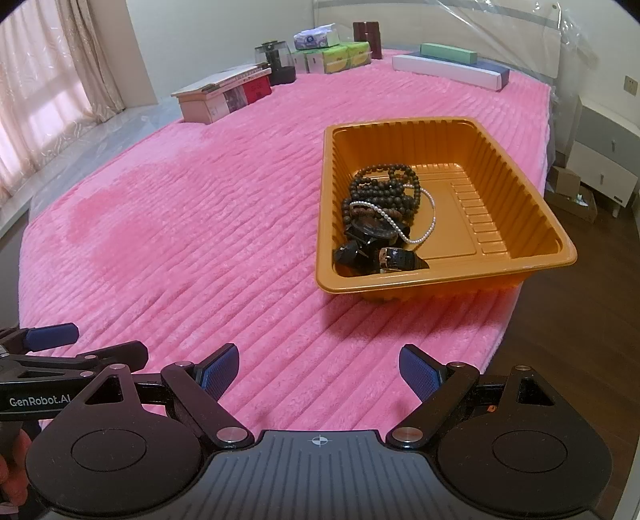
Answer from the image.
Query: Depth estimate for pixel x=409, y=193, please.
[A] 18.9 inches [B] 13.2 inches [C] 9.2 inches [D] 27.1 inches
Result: [B]
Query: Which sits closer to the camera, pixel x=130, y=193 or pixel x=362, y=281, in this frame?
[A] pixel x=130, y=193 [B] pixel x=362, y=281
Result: [B]
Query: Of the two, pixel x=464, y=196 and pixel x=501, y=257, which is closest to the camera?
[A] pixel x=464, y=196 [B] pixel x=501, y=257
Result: [B]
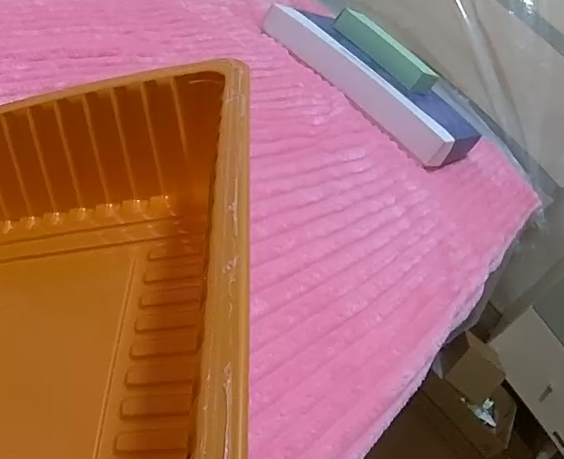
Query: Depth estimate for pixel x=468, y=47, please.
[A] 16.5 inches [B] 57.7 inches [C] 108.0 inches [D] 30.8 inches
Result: [B]
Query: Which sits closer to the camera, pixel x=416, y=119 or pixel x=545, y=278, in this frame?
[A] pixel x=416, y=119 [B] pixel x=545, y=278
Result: [A]
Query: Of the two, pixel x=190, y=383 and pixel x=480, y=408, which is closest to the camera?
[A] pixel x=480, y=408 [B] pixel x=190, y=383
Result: [B]
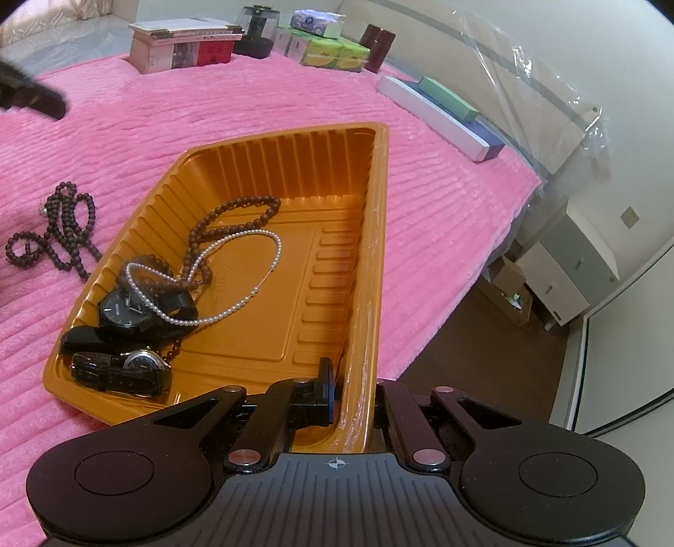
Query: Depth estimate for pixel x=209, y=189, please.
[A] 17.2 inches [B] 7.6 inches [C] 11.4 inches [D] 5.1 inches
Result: [C]
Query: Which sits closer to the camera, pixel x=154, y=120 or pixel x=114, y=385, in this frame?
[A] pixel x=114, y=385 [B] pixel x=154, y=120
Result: [A]
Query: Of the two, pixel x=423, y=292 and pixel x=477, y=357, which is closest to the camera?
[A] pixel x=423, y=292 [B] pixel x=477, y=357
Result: [A]
